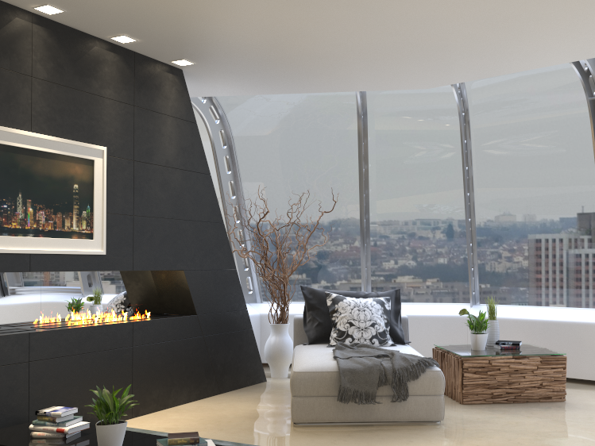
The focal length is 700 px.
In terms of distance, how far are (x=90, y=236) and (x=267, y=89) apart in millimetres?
2463

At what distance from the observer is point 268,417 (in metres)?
5.55

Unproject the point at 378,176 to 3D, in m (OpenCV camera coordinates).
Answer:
(0.94, -0.54, 8.15)

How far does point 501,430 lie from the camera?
4996 mm

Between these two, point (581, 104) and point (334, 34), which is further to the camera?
point (581, 104)

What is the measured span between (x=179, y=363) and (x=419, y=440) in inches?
90.1

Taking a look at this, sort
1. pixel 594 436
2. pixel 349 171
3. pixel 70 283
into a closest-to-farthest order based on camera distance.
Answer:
pixel 594 436 → pixel 70 283 → pixel 349 171

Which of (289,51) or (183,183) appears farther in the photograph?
(183,183)

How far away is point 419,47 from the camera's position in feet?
18.0

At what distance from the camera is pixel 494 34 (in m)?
5.15

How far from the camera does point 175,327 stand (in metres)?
6.04

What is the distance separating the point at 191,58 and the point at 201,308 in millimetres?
2164

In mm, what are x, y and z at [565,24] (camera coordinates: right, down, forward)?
(1882, -1399, 4902)

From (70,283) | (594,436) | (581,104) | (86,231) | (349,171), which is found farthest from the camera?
(349,171)

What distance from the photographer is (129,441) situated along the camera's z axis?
4.07 meters

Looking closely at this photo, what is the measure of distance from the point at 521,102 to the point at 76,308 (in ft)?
15.7

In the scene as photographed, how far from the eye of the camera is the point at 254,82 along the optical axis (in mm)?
6651

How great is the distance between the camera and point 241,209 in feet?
27.9

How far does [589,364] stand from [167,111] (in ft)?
15.4

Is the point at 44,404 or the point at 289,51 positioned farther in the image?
the point at 289,51

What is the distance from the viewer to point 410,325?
7.90 m

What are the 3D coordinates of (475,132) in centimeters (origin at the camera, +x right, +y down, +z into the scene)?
(198, -101, 777)

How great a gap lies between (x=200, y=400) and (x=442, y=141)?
12.8 ft
